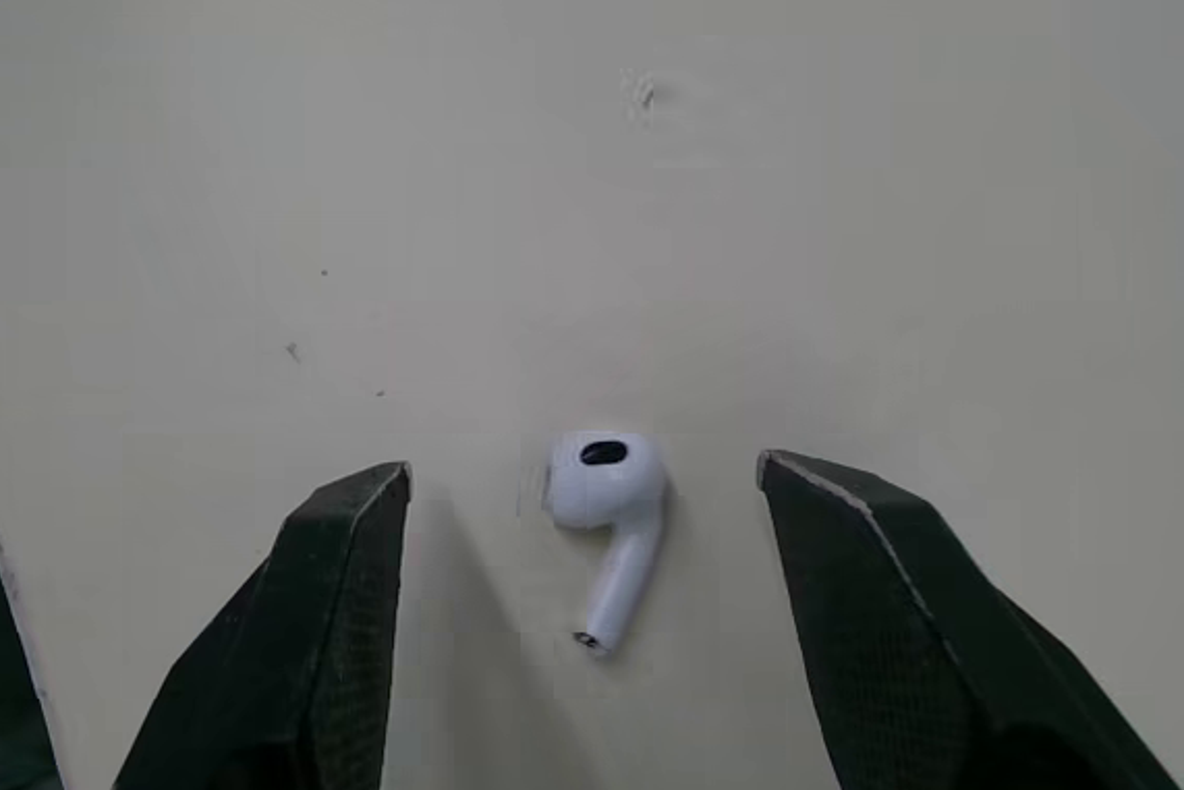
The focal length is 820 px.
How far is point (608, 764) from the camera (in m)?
0.105
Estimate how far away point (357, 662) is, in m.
0.074
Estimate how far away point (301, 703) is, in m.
0.060
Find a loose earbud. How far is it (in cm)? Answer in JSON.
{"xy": [600, 502], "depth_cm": 10.9}
